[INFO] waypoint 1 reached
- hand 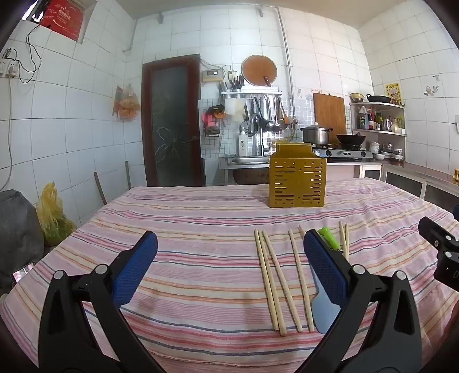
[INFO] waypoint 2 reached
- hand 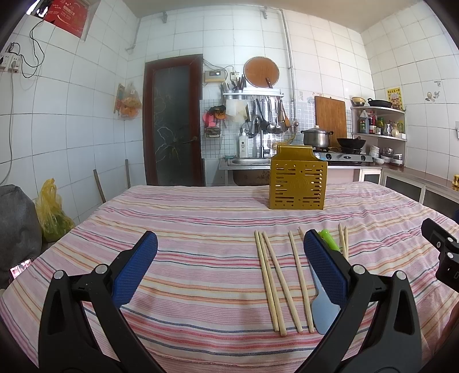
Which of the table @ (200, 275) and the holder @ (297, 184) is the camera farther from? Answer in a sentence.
Of the two, the table @ (200, 275) and the holder @ (297, 184), the farther is the holder.

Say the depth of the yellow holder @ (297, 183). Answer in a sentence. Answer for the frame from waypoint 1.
From where the picture was taken, the yellow holder @ (297, 183) is about 1.4 feet away.

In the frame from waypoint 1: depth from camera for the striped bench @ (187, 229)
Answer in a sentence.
The striped bench @ (187, 229) appears at a camera distance of 1.1 feet.

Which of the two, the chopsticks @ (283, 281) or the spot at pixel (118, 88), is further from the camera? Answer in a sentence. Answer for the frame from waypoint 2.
In terms of distance to the camera, between the chopsticks @ (283, 281) and the spot at pixel (118, 88) the larger belongs to the spot at pixel (118, 88).

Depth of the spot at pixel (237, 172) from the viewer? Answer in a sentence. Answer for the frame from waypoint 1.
The distance from the camera to the spot at pixel (237, 172) is 4.2 feet.

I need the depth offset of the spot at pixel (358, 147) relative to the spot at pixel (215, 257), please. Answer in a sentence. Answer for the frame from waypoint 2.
The camera's distance to the spot at pixel (358, 147) is greater than its distance to the spot at pixel (215, 257) by 3.5 feet.

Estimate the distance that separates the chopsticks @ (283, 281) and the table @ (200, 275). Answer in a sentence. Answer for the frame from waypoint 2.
In the real scene, the chopsticks @ (283, 281) and the table @ (200, 275) are separated by 0.4 feet, point to point.

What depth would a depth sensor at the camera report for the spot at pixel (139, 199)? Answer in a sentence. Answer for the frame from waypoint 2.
The picture puts the spot at pixel (139, 199) at a depth of 1.6 feet.

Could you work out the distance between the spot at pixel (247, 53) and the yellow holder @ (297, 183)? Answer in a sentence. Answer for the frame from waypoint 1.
The actual distance between the spot at pixel (247, 53) and the yellow holder @ (297, 183) is close to 5.7 feet.

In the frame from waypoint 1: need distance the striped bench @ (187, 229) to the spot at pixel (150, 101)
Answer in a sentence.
The spot at pixel (150, 101) lies at a distance from the striped bench @ (187, 229) of about 5.7 feet.

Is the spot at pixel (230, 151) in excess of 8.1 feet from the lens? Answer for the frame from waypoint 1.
no

